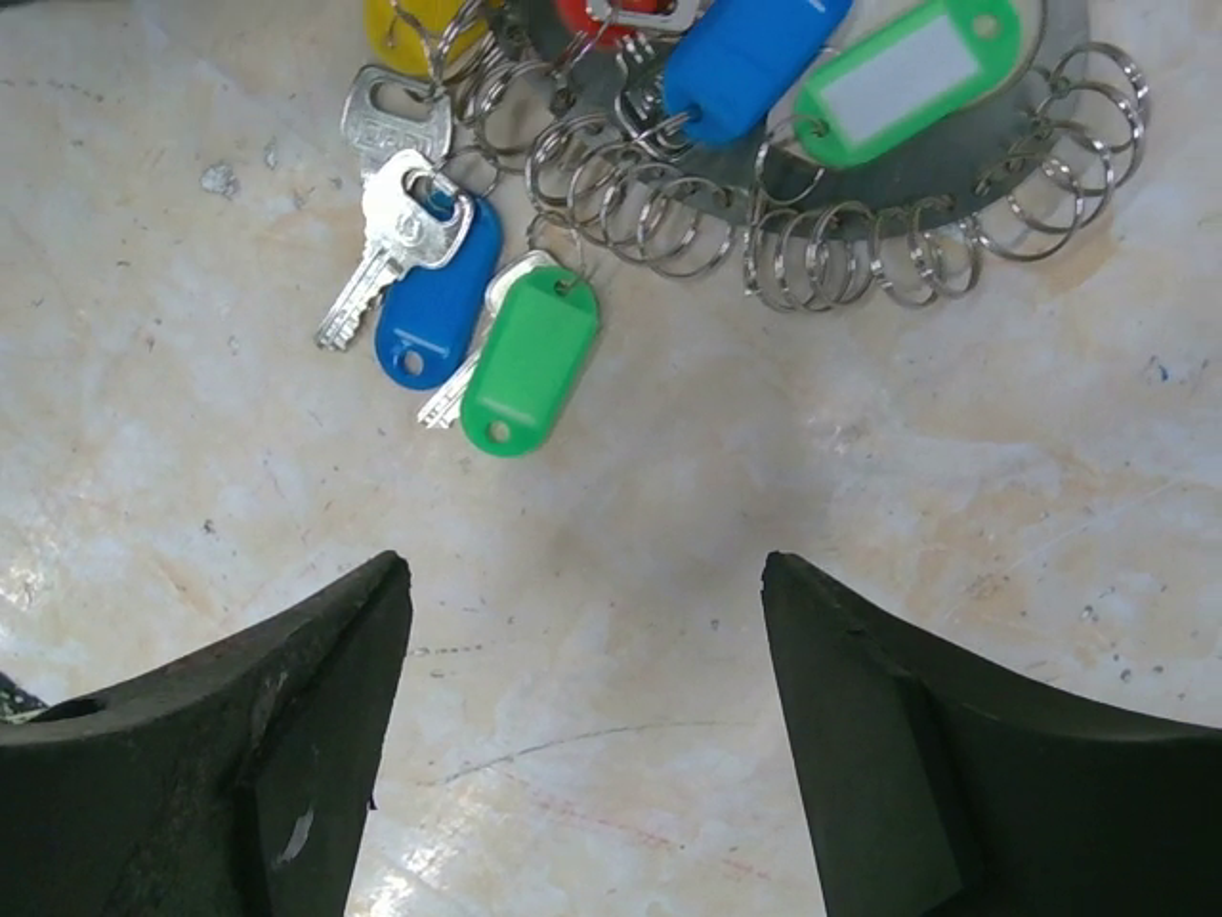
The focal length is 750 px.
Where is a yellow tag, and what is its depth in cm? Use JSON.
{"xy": [396, 42], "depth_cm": 16.4}
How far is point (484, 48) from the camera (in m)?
0.163
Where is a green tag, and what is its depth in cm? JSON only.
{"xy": [545, 329], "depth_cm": 17.3}
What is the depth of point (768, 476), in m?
0.184
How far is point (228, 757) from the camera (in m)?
0.073
